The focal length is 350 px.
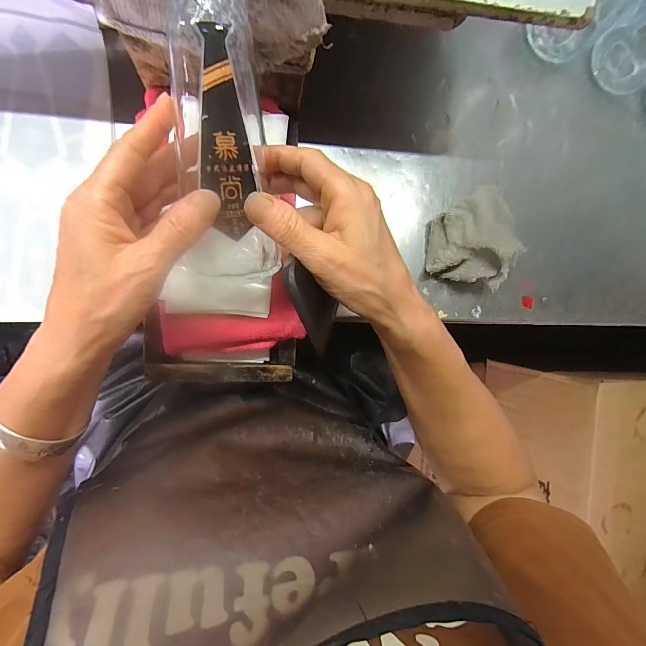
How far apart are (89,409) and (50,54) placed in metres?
0.309

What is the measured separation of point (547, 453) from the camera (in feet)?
1.739

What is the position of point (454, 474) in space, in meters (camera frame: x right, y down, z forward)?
(0.110, 0.130, 0.298)

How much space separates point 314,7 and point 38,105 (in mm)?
257

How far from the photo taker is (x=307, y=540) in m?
0.182

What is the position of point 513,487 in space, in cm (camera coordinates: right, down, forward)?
(15.0, 13.2, 28.0)

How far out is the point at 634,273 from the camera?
1.303 ft

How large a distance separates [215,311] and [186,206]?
9.1 centimetres

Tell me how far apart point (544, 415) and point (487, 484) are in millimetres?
324

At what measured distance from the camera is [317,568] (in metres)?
0.172

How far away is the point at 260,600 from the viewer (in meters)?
0.155

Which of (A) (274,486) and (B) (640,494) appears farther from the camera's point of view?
(B) (640,494)

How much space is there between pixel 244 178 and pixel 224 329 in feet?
0.352

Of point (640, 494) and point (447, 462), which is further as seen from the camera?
point (640, 494)

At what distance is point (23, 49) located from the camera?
0.293 meters

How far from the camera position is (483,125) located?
1.202ft

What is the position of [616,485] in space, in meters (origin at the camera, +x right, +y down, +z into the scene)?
(0.381, 0.214, 0.469)

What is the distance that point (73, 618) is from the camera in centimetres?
13.4

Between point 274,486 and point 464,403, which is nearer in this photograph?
point 274,486

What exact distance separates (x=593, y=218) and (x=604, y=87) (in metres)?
0.130

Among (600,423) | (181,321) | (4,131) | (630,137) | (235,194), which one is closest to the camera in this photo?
(235,194)

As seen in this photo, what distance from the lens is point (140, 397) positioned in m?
0.374

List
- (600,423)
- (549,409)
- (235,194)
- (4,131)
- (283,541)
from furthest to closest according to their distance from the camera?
1. (549,409)
2. (600,423)
3. (4,131)
4. (235,194)
5. (283,541)
